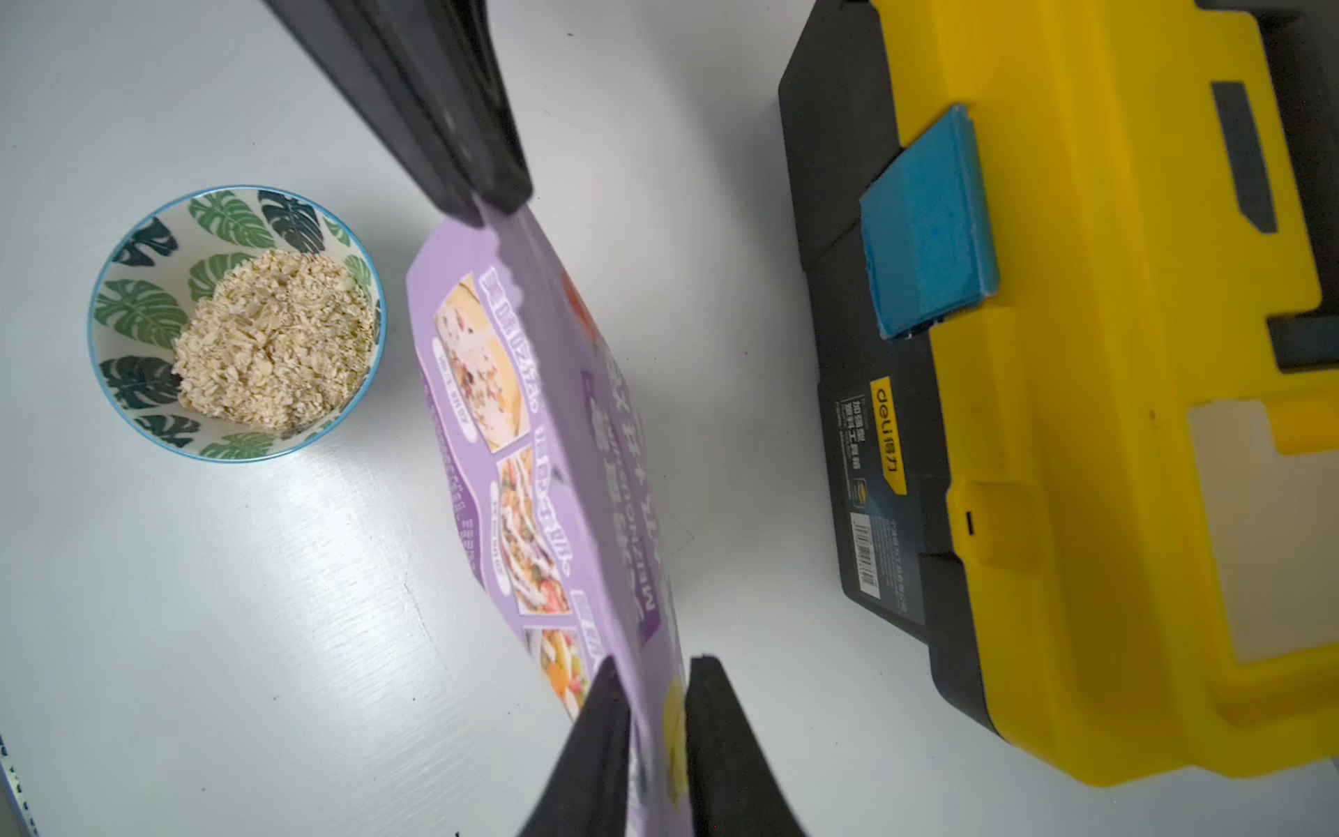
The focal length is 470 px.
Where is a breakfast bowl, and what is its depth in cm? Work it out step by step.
Pixel: (138, 304)
Edges: (228, 187), (245, 461)
Span in pixels = √((245 − 228)² + (461 − 187)²) = 275 px
Physical span ≈ 12.3 cm
Depth = focal length × physical span / span in pixels = 470 × 12.3 / 275 = 21.0 cm
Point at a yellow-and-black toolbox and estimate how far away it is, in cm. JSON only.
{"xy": [1087, 363], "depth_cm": 13.9}
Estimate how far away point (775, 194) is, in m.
0.324
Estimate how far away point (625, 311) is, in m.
0.300
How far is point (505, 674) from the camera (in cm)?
26.8
